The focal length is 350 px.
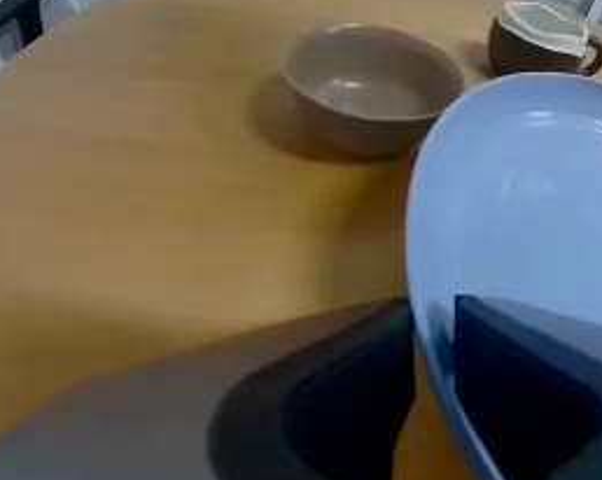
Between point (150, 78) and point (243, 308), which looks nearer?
point (243, 308)

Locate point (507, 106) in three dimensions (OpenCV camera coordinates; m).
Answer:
(0.095, -0.060, 0.136)

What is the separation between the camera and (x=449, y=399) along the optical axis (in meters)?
0.105

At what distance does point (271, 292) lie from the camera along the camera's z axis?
6.59 inches

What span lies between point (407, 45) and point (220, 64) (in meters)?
0.152

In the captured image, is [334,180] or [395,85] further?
[395,85]

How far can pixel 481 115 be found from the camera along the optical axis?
0.432 feet

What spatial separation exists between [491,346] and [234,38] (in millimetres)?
317

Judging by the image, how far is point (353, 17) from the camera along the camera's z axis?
33.2cm

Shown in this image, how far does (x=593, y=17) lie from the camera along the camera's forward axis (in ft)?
1.616

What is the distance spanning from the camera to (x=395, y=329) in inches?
3.82

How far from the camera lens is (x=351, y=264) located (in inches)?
6.78

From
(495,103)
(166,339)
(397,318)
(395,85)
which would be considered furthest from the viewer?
(395,85)

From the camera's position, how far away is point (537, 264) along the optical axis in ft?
0.438

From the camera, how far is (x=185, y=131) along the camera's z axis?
0.737ft

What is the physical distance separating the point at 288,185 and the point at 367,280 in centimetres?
7.0

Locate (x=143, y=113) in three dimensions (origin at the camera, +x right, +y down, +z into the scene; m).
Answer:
(-0.110, -0.079, 0.234)

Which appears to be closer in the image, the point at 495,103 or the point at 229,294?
the point at 495,103

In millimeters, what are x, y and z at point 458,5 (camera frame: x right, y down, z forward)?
(206, -327, 383)

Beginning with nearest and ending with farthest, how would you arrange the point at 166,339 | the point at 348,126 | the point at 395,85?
the point at 166,339 → the point at 348,126 → the point at 395,85

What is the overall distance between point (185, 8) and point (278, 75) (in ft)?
0.578

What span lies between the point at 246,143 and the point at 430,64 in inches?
5.34

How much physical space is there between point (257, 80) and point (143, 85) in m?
0.086
